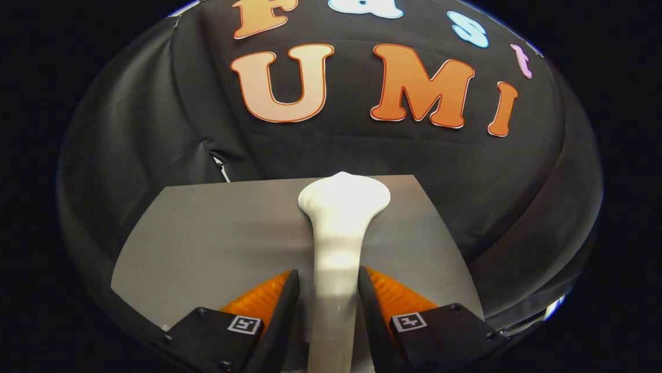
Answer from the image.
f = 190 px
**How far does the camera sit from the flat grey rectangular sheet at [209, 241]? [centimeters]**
18.8 centimeters

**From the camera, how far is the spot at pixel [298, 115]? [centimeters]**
62.7 centimeters

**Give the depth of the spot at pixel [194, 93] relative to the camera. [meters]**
0.489 meters

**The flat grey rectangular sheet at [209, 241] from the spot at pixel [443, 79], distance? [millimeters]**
761 millimeters

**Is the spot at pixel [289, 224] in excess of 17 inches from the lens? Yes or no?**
no

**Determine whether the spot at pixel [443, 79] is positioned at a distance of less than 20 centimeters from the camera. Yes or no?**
no

